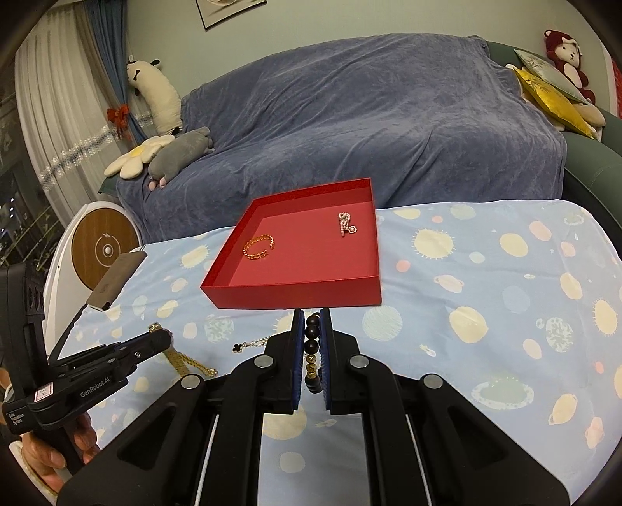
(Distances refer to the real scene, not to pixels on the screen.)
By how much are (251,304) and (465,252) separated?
309mm

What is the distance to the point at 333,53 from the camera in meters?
0.969

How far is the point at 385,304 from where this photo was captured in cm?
27.3

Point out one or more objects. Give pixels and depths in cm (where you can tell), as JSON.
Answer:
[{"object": "small black clover charm", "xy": [237, 346], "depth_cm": 27.6}, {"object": "pearls", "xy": [346, 225], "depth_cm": 38.8}, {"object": "bangle", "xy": [259, 246]}, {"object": "twisty gold chain", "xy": [183, 362]}, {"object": "fuzzy blue blanket", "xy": [369, 116], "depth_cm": 90.5}, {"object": "dark bead bracelet", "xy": [312, 342]}]

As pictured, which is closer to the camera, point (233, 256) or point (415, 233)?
point (415, 233)

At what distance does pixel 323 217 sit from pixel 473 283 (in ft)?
0.927

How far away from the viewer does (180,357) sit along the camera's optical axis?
0.177 metres

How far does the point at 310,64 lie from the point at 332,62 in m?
0.115

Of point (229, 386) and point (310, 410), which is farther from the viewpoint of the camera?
point (310, 410)

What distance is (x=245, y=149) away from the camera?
105.6 cm

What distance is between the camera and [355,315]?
272 millimetres

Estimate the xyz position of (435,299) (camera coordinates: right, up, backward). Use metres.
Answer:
(0.147, -0.055, -0.251)

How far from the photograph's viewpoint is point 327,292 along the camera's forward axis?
0.266 m

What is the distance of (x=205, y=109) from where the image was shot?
4.211 ft

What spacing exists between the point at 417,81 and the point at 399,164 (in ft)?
2.019

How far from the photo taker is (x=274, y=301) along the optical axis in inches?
11.63

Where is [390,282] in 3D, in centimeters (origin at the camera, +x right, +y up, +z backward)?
(10.1, -3.8, -29.2)

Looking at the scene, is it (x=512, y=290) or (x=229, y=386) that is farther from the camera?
(x=512, y=290)
